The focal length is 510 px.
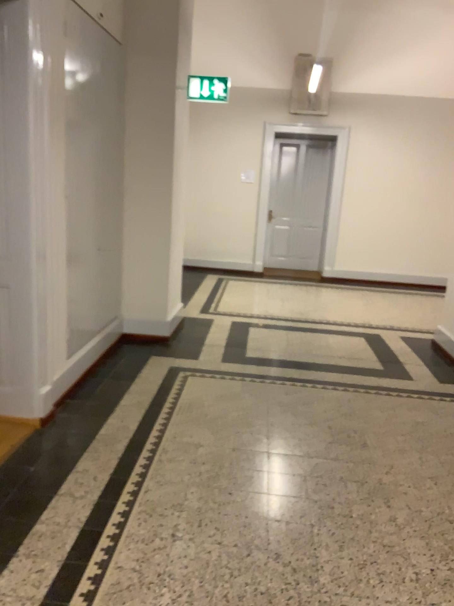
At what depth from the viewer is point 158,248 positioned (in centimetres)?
457

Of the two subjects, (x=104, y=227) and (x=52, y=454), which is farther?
(x=104, y=227)

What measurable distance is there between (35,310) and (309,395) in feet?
6.55

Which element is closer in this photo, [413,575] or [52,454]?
[413,575]

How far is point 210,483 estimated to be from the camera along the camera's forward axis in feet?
8.40

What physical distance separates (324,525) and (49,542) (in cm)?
118

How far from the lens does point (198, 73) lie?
4859 millimetres

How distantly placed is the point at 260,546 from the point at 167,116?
3492mm

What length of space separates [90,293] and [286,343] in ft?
6.51

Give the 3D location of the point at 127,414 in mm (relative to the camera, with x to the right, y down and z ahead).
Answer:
(-625, 748, 3230)

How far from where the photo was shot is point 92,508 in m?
2.30

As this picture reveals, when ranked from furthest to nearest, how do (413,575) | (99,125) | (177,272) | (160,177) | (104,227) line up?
(177,272)
(160,177)
(104,227)
(99,125)
(413,575)

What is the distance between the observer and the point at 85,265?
3641 mm

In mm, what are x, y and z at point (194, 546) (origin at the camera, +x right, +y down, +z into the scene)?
(-134, 1040, 2113)

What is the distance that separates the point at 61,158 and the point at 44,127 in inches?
8.2

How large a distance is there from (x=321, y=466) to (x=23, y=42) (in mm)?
2753

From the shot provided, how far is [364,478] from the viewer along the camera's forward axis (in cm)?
269

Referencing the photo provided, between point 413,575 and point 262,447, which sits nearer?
point 413,575

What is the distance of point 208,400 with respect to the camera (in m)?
3.54

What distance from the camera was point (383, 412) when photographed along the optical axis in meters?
3.53

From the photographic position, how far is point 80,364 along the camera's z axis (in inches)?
140

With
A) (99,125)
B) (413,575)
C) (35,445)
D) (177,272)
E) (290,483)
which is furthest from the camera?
(177,272)

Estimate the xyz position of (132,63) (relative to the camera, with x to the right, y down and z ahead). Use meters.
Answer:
(-0.78, -1.93, 4.23)
